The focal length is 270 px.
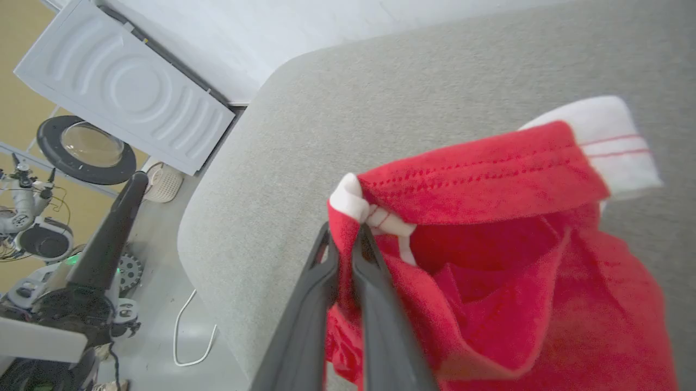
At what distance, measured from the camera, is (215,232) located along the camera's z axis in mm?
446

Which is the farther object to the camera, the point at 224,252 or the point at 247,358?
the point at 224,252

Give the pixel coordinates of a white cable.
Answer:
[175,339]

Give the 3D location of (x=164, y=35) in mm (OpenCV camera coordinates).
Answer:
(-662, -648, 932)

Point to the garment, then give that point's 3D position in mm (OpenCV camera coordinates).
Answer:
(490, 271), at (90, 36, 170)

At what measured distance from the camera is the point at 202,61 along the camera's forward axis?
3.241 ft

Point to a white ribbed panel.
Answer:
(125, 93)

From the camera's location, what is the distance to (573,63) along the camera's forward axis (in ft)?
0.642

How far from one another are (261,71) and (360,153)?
0.778 m

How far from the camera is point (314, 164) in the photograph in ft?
1.134

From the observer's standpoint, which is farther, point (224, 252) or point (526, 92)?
point (224, 252)

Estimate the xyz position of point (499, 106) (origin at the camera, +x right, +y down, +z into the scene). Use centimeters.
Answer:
(12.3, -8.9, 21.6)

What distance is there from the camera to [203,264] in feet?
1.405

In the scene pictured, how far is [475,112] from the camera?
230 millimetres

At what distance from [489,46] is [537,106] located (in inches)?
4.39

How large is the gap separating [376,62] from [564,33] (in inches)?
9.32

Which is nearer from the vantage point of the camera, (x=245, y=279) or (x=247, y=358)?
(x=247, y=358)

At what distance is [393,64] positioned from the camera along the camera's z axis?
359 millimetres

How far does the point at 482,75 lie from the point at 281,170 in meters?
0.275

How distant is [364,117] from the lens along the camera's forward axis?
1.079 ft
